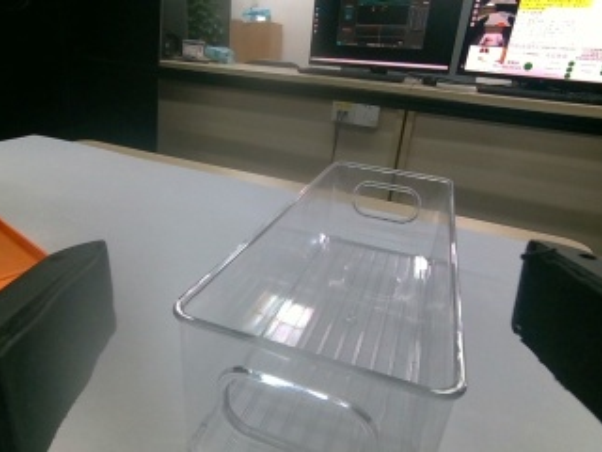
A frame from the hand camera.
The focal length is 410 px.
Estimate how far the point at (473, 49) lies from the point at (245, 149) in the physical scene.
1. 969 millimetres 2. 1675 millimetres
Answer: 1. 969 millimetres
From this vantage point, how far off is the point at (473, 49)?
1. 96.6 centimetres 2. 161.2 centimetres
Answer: 2. 161.2 centimetres
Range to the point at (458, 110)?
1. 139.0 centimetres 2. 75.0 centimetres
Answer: 1. 139.0 centimetres
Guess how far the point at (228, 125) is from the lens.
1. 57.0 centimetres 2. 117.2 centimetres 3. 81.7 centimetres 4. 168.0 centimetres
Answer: 4. 168.0 centimetres
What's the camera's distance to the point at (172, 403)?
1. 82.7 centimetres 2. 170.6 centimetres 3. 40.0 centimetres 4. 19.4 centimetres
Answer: 4. 19.4 centimetres
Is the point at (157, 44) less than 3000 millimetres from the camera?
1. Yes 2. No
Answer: 1. Yes
